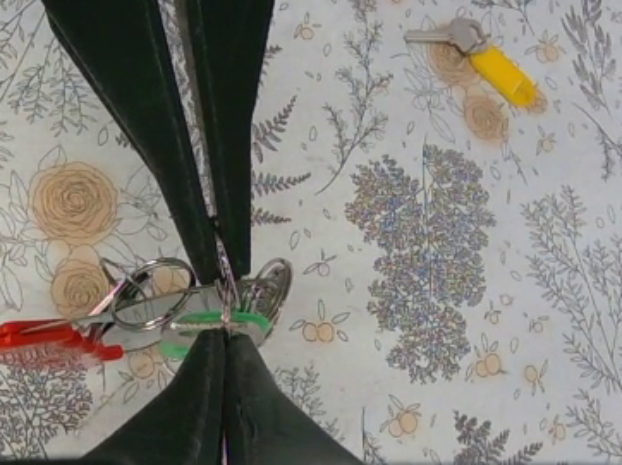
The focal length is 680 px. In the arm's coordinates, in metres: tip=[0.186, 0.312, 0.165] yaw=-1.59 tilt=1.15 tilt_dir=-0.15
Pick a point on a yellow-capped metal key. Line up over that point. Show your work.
Yellow-capped metal key: at (466, 35)
Where the gripper would land: (132, 397)
Gap right in the picture ≈ 0.185 m
Gap up in the picture ≈ 0.210 m
Picture right, in the arm's axes = (cos(yaw), sin(yaw)) = (cos(-1.59), sin(-1.59)) = (-0.019, -1.000)
Picture up, in the arm's axes = (-sin(yaw), cos(yaw)) = (1.000, -0.019)
Move = gap right · picture right + gap up · picture up = 0.185 · (-0.019, -1.000) + 0.210 · (1.000, -0.019) = (0.206, -0.189) m
Target = tip + move = (0.186, 0.312) + (0.206, -0.189) = (0.392, 0.123) m
Distance to move = √(0.206² + (-0.189)²) = 0.280 m
Already lined up (within 0.02 m)? 0.280 ≥ 0.02, so no
